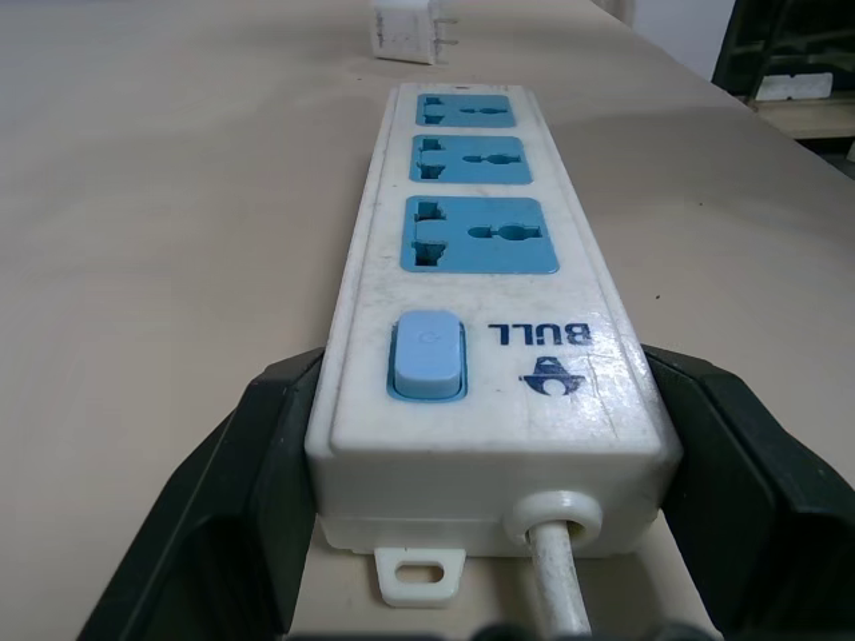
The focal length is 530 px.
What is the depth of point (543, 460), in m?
0.075
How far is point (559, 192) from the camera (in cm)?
13.6
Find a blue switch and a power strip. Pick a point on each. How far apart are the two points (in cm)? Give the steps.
Blue switch: pixel (429, 354), depth ~ 8.4 cm
Power strip: pixel (488, 403), depth ~ 8.1 cm
Offset in the image plane ~ 1.2 cm
Depth offset = 8.4 - 8.1 = 0.3 cm
Straight-line distance = sqrt(offset in the image plane**2 + depth offset**2) = sqrt(1.2**2 + 0.3**2) = 1.2 cm
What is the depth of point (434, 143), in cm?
16.2
